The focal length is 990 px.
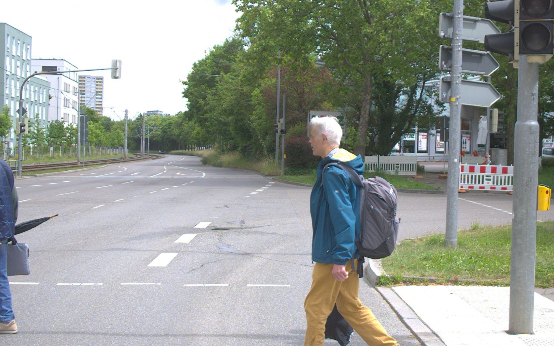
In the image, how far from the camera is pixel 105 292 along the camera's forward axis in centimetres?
1063

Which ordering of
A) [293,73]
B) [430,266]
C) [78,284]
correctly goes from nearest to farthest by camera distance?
[78,284] < [430,266] < [293,73]

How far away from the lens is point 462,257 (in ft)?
41.9

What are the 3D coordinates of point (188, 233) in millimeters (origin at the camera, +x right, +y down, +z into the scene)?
(-1538, 1124, 17573)

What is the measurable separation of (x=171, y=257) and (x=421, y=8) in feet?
91.3

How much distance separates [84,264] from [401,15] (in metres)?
31.7

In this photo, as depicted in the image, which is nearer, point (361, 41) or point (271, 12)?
point (271, 12)

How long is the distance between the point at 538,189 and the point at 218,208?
16.8m

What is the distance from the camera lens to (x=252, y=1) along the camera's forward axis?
41.6 meters

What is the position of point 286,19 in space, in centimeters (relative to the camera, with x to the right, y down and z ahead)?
(52, -681, 4520)

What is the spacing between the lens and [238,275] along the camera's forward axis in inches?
473

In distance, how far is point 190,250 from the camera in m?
14.6

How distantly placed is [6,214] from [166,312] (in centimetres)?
221

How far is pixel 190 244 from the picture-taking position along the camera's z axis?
1546cm

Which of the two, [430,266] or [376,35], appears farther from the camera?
[376,35]

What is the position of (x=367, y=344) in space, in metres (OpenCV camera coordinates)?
(0.64, 1.20, 6.85)

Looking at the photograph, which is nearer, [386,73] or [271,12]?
[271,12]

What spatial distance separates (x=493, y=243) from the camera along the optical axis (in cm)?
1519

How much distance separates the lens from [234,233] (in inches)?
702

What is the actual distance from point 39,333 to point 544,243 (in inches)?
360

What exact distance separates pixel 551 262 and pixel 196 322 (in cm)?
586

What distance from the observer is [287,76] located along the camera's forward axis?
190 feet

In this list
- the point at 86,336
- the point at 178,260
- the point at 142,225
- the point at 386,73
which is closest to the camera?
the point at 86,336
